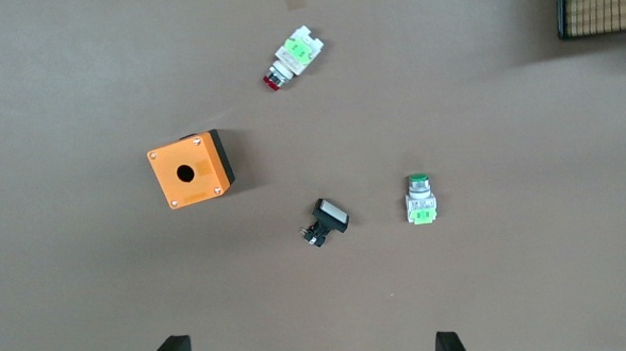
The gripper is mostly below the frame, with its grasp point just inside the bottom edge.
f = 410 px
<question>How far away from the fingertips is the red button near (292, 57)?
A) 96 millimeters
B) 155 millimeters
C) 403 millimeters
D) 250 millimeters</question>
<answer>C) 403 millimeters</answer>
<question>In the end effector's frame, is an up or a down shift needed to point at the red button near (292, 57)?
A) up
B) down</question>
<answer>A) up</answer>
